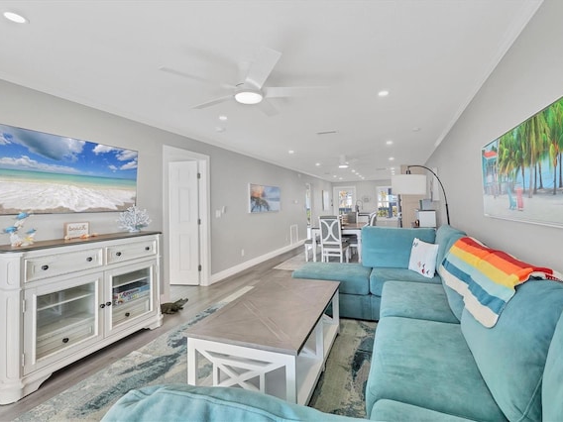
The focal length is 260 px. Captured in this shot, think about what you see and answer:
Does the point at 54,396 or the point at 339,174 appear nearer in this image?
the point at 54,396

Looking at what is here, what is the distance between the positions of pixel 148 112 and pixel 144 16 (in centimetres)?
170

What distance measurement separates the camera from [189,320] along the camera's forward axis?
9.93ft

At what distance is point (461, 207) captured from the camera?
10.9 feet

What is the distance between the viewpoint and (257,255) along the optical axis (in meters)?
5.87

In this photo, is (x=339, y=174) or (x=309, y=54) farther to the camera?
(x=339, y=174)

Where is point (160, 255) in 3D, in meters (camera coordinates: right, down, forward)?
(-1.38, 0.50, 3.05)

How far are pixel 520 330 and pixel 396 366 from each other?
1.78ft

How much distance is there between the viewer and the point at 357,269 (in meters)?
3.04

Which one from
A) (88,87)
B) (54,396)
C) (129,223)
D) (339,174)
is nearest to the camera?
(54,396)

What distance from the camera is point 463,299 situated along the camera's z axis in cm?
165

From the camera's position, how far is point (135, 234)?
277 centimetres

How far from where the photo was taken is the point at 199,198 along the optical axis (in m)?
4.37

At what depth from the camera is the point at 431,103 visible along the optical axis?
2.93 meters

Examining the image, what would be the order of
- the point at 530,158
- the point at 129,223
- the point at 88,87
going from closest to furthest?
the point at 530,158 < the point at 88,87 < the point at 129,223

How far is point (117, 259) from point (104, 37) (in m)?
1.83

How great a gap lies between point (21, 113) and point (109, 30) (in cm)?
129

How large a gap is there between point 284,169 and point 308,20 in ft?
18.9

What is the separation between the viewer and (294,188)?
8.11m

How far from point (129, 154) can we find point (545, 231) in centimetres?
378

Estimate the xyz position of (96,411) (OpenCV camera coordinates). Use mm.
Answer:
(-1167, 1271, 1710)

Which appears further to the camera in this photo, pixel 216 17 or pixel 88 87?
pixel 88 87

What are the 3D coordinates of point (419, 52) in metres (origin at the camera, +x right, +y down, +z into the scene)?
(1.05, -1.19, 1.94)
